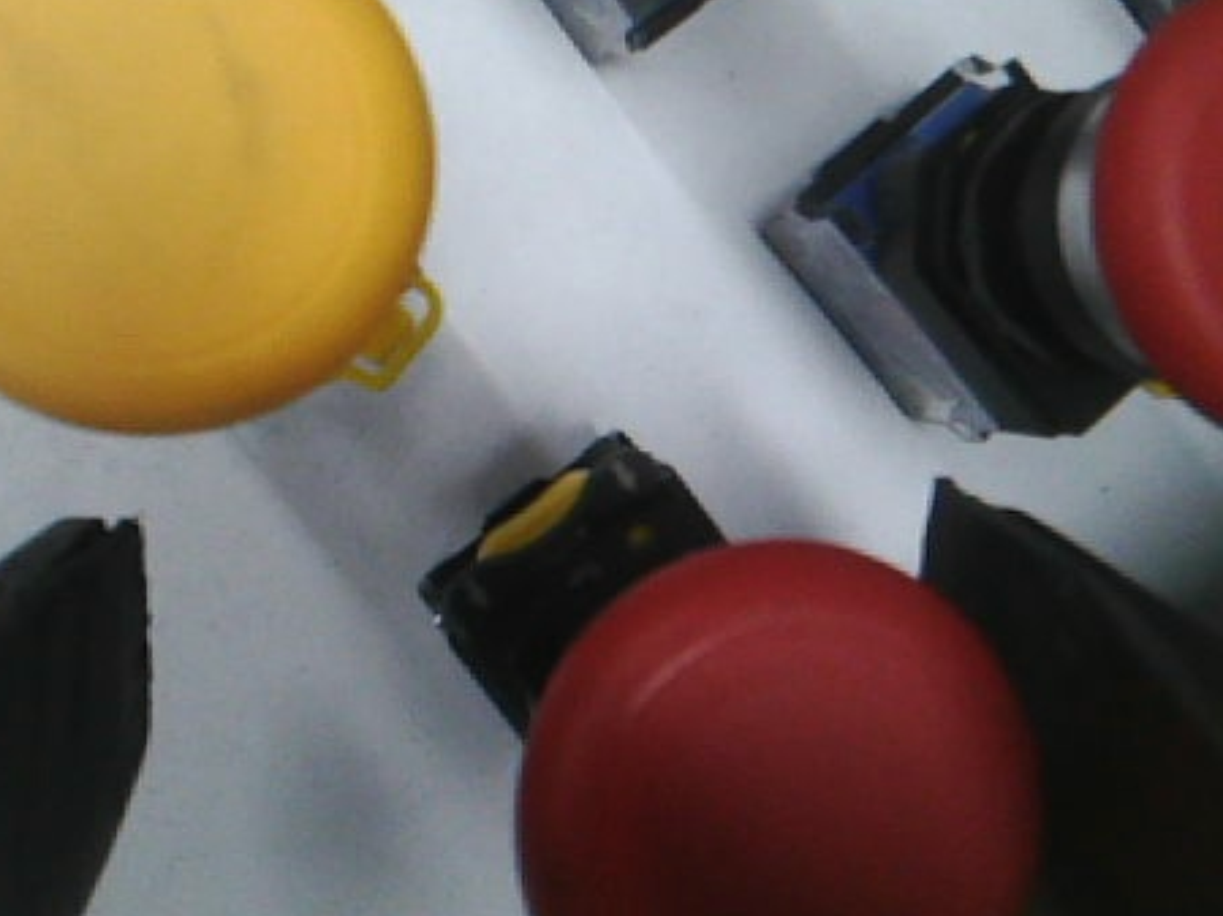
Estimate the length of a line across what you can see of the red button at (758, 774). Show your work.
Physical size ≈ 3.6 cm
Edge pixels: (523, 774), (1034, 774)
Apparent size = 1034 - 523 = 511 px
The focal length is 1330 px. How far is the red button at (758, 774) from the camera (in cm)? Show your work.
Depth = focal length · physical size / apparent size = 1330 · 3.6 / 511 = 9.4 cm
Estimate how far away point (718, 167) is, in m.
0.173
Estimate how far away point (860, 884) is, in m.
0.092
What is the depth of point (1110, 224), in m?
0.102
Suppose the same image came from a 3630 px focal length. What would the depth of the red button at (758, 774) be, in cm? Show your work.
Depth = focal length · physical size / apparent size = 3630 · 3.6 / 511 = 25.6 cm
